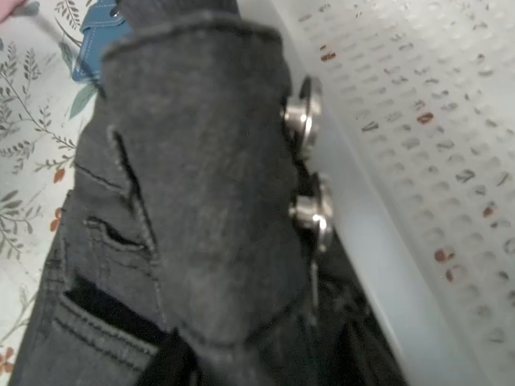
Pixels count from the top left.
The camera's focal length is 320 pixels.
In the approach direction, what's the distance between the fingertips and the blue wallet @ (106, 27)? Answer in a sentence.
Measured along the approach axis, the fingertips are short of the blue wallet @ (106, 27) by 20.0 cm.
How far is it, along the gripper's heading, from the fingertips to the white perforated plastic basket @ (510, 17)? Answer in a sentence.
The approach-axis offset between the TCP and the white perforated plastic basket @ (510, 17) is 16.4 cm.
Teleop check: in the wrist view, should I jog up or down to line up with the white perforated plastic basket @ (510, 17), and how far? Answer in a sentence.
The gripper's vertical error to the white perforated plastic basket @ (510, 17), expressed in its own frame, is 6.9 cm up.
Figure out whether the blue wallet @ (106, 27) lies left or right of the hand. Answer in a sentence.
Measured against the claw, the blue wallet @ (106, 27) lies left.
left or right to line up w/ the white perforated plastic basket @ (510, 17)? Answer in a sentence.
To center on the white perforated plastic basket @ (510, 17), the arm must translate right.
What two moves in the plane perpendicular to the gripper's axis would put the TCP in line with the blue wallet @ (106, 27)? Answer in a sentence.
In the gripper frame, pointing the fingers straight at the blue wallet @ (106, 27) calls for a shift of 13.6 cm left and 5.8 cm up.
